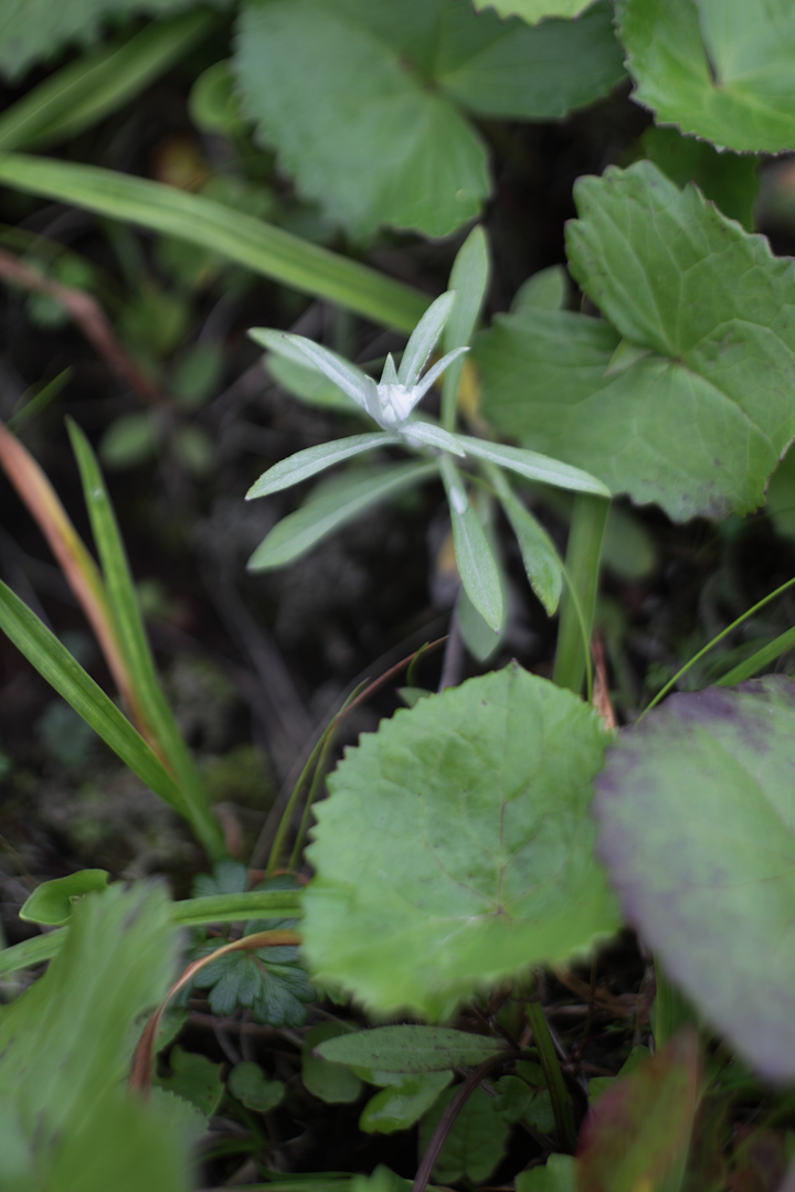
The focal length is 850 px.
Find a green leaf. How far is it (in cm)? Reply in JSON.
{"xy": [138, 644], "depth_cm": 17.9}
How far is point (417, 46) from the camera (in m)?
0.201
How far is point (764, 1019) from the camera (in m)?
0.109
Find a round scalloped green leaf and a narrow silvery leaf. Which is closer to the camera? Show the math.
Round scalloped green leaf: pixel (459, 847), depth ≈ 13.5 cm
Narrow silvery leaf: pixel (334, 510), depth ≈ 17.4 cm
Compare the depths: 13.5 < 17.4
Closer: round scalloped green leaf
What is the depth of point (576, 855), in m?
0.130
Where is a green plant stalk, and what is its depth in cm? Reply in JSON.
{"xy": [581, 591], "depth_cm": 17.0}
